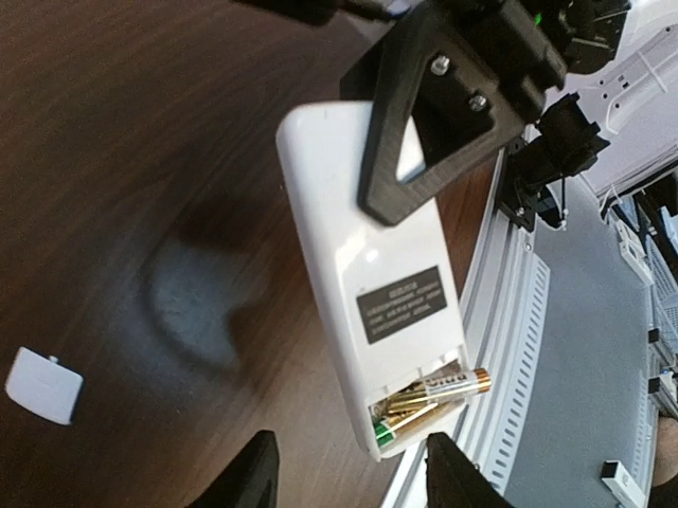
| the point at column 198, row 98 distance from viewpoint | 285 millimetres |
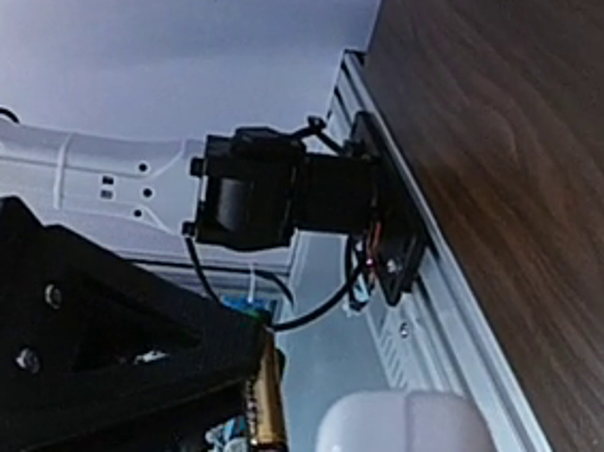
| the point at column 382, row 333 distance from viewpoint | 558 millimetres |
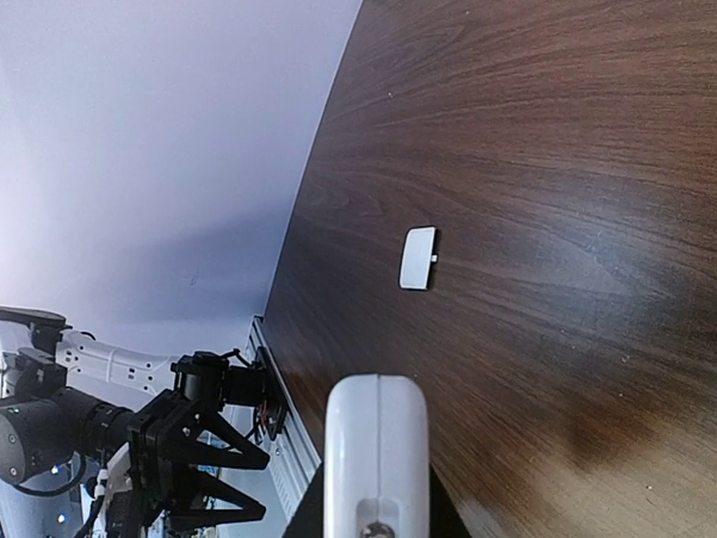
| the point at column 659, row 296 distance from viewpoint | 145 millimetres |
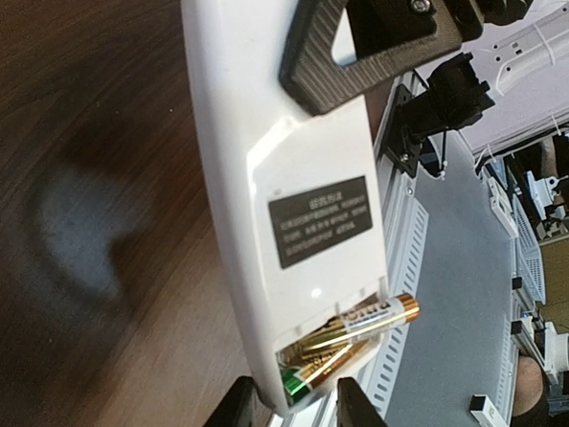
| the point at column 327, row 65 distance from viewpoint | 76 millimetres |
